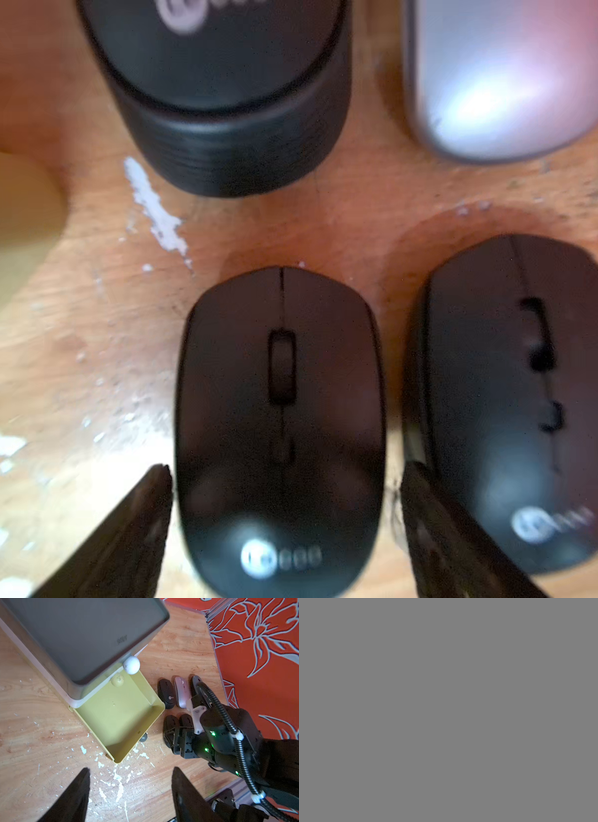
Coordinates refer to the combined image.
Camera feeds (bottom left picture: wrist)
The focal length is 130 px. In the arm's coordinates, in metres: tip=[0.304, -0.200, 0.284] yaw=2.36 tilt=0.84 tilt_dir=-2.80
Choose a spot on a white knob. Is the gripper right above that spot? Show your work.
White knob: at (131, 665)
Spot straight below the gripper: (83, 748)
Offset right in the image ≈ 0.038 m
Offset up in the image ≈ 0.126 m
Image right, in the arm's axes = (cos(yaw), sin(yaw)) = (cos(2.36), sin(2.36)) = (-0.710, 0.704)
Image up, in the arm's axes = (-sin(yaw), cos(yaw)) = (-0.704, -0.710)
Move = offset right × image right + offset up × image up = 0.038 × (-0.710, 0.704) + 0.126 × (-0.704, -0.710) = (-0.116, -0.063) m
Target = tip + move = (0.304, -0.200) + (-0.116, -0.063) = (0.188, -0.263) m
Distance to move = √((-0.116)² + (-0.063)²) = 0.132 m
Lined up (within 0.02 m)? 0.132 ≥ 0.02, so no
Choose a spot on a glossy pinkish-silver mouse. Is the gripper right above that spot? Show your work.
Glossy pinkish-silver mouse: at (182, 691)
Spot straight below the gripper: (83, 748)
Offset right in the image ≈ 0.325 m
Offset up in the image ≈ 0.173 m
Image right, in the arm's axes = (cos(yaw), sin(yaw)) = (cos(2.36), sin(2.36)) = (-0.710, 0.704)
Image up, in the arm's axes = (-sin(yaw), cos(yaw)) = (-0.704, -0.710)
Move = offset right × image right + offset up × image up = 0.325 × (-0.710, 0.704) + 0.173 × (-0.704, -0.710) = (-0.353, 0.106) m
Target = tip + move = (0.304, -0.200) + (-0.353, 0.106) = (-0.049, -0.094) m
Distance to move = √((-0.353)² + 0.106²) = 0.369 m
Lined up (within 0.02 m)? 0.369 ≥ 0.02, so no
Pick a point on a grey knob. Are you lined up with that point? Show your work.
Grey knob: at (143, 737)
Spot straight below the gripper: (83, 748)
Offset right in the image ≈ 0.151 m
Offset up in the image ≈ 0.025 m
Image right, in the arm's axes = (cos(yaw), sin(yaw)) = (cos(2.36), sin(2.36)) = (-0.710, 0.704)
Image up, in the arm's axes = (-sin(yaw), cos(yaw)) = (-0.704, -0.710)
Move = offset right × image right + offset up × image up = 0.151 × (-0.710, 0.704) + 0.025 × (-0.704, -0.710) = (-0.125, 0.089) m
Target = tip + move = (0.304, -0.200) + (-0.125, 0.089) = (0.179, -0.111) m
Distance to move = √((-0.125)² + 0.089²) = 0.153 m
Lined up (within 0.02 m)? 0.153 ≥ 0.02, so no
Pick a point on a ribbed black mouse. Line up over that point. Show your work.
Ribbed black mouse: at (166, 693)
Spot straight below the gripper: (83, 748)
Offset right in the image ≈ 0.252 m
Offset up in the image ≈ 0.156 m
Image right, in the arm's axes = (cos(yaw), sin(yaw)) = (cos(2.36), sin(2.36)) = (-0.710, 0.704)
Image up, in the arm's axes = (-sin(yaw), cos(yaw)) = (-0.704, -0.710)
Move = offset right × image right + offset up × image up = 0.252 × (-0.710, 0.704) + 0.156 × (-0.704, -0.710) = (-0.289, 0.067) m
Target = tip + move = (0.304, -0.200) + (-0.289, 0.067) = (0.015, -0.133) m
Distance to move = √((-0.289)² + 0.067²) = 0.297 m
Lined up before moving (within 0.02 m)? 0.297 ≥ 0.02, so no
